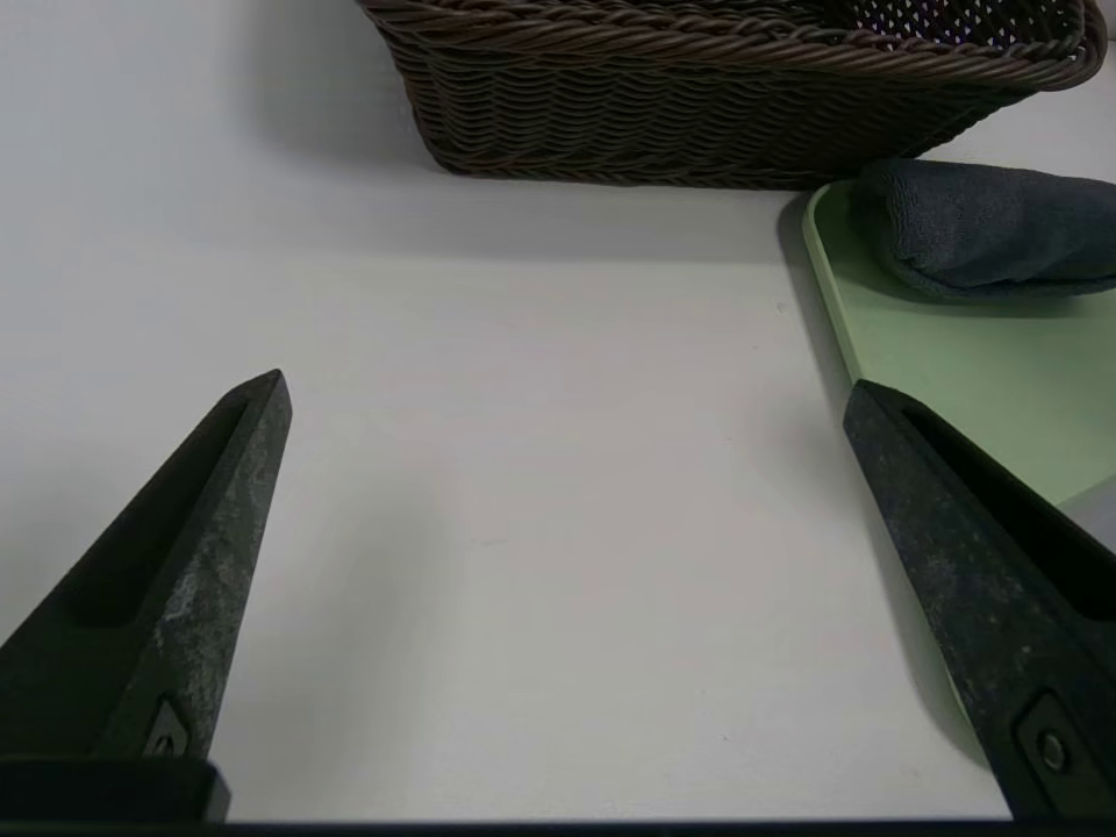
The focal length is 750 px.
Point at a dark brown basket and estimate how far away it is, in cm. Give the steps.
Location: (753, 94)
Edge pixels: (408, 94), (1030, 94)
Apparent span = 1030 - 408 = 622 px
Physical span ~ 24.6 cm
Depth = focal length * physical span / apparent span = 750 * 24.6 / 622 = 29.7 cm
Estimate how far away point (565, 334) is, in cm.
30.9
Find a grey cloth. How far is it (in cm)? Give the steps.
Location: (986, 234)
Edge pixels: (1004, 298), (1014, 170)
Apparent span = sqrt((1014 - 1004)**2 + (298 - 170)**2) = 128 px
Physical span ~ 5.5 cm
Depth = focal length * physical span / apparent span = 750 * 5.5 / 128 = 32.2 cm
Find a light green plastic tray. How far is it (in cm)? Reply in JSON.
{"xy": [1084, 379], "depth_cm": 32.8}
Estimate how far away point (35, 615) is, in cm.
7.5
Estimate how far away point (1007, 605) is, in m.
0.084
